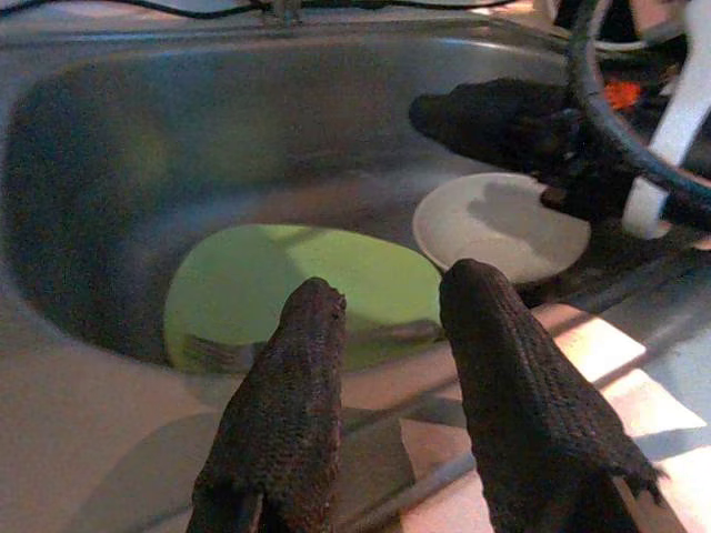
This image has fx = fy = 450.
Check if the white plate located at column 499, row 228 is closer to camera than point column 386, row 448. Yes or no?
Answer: no
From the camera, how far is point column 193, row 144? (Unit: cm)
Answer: 40.0 cm
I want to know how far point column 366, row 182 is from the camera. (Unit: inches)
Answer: 19.6 in
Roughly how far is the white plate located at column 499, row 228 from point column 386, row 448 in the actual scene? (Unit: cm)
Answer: 36.8 cm
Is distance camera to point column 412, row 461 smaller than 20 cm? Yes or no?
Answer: yes
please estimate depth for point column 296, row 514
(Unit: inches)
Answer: 2.2 in
